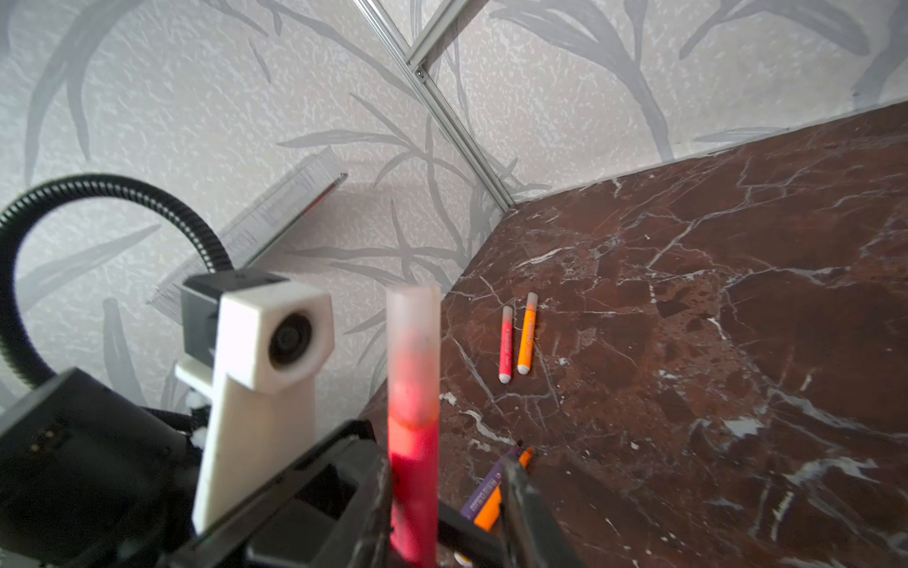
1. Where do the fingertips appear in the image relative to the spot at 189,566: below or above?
Above.
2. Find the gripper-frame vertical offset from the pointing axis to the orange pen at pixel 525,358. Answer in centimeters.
Down: 18.4 centimeters.
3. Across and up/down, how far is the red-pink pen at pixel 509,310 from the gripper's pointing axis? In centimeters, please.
Right: 11.5 centimeters / down: 18.2 centimeters.
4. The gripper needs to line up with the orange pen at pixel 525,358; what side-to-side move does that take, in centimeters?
Right: 11.5 centimeters.
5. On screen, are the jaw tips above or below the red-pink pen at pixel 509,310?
Below.
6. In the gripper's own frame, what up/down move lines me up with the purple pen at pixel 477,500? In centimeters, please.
Down: 25.2 centimeters.
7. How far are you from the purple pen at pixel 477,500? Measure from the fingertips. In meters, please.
0.293 meters.
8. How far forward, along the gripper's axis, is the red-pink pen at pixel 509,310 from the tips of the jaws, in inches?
15.3 inches.
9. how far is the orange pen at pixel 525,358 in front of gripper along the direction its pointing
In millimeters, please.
278 millimeters.
